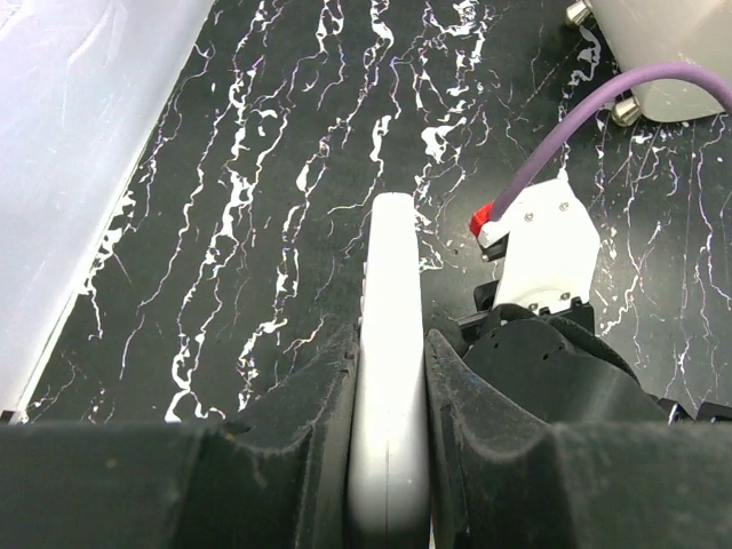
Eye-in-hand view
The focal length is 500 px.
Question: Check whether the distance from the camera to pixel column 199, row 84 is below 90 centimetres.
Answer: yes

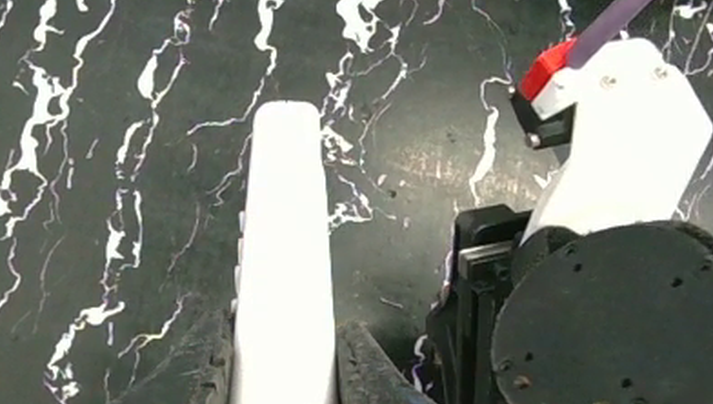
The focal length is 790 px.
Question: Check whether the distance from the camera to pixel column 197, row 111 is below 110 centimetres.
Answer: yes

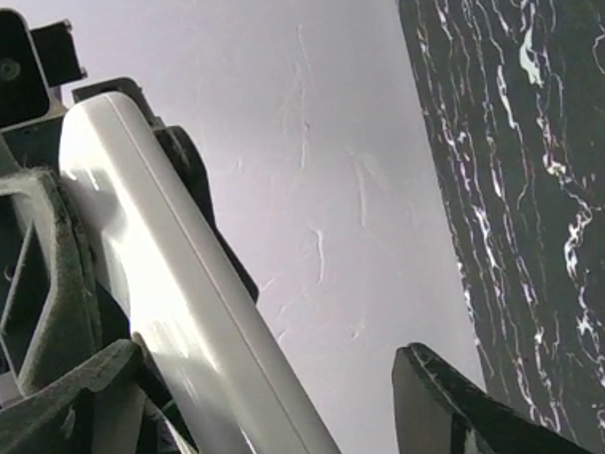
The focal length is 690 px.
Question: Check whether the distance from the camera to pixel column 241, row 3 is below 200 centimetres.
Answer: yes

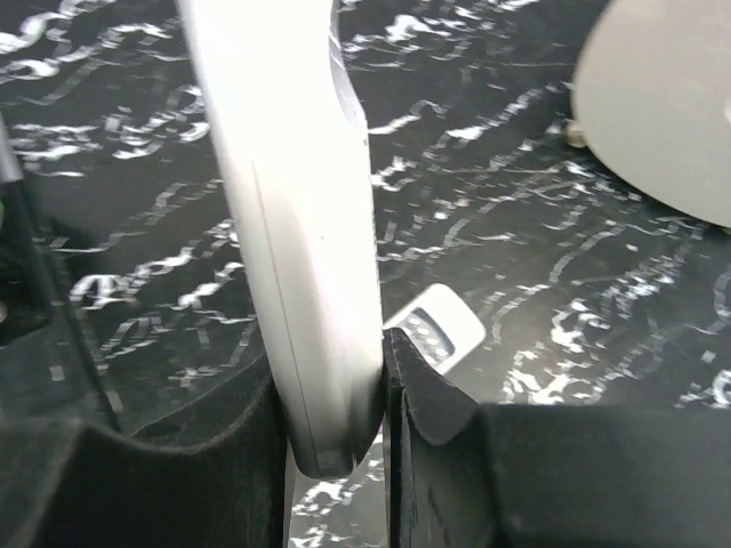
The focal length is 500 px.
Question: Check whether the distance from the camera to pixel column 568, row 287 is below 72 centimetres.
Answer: yes

